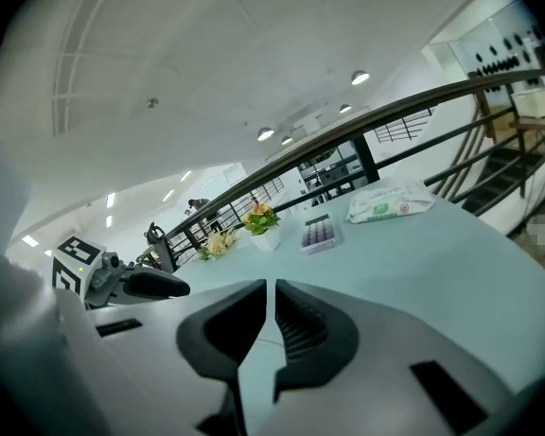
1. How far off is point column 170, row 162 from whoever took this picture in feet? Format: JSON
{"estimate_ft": 8.1}
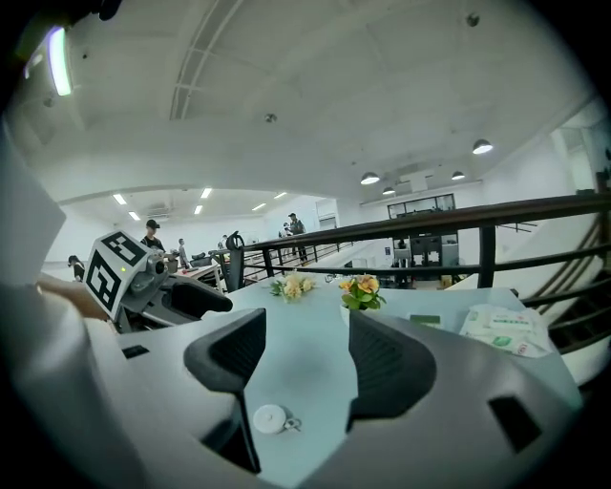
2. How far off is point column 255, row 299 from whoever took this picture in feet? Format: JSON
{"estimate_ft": 2.1}
